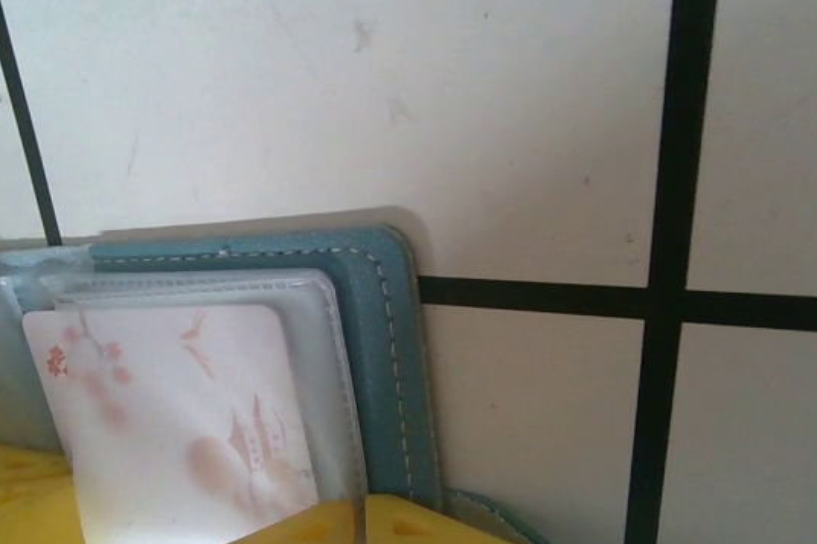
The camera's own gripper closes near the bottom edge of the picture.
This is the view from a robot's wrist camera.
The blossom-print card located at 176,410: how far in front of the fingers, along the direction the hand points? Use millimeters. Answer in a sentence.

The fingertips would draw level with the blossom-print card located at 176,410 after a forward move of 13 mm.

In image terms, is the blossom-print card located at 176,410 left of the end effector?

Yes.

